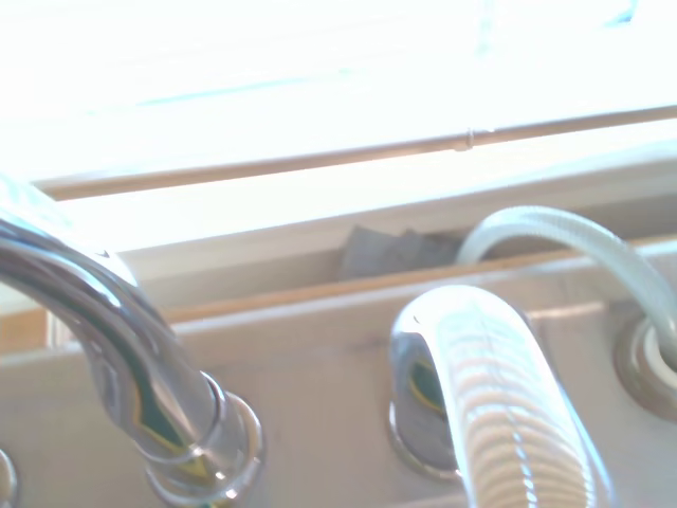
If I'm looking through this camera, how far away is point x=67, y=474? Answer: approximately 26.8 cm
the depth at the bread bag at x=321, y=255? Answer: The camera can't see the bread bag from here.
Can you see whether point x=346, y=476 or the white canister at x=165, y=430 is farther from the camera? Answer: I don't see any white canister in this image.
Where in the image can you see any spout? Answer: x=158, y=392
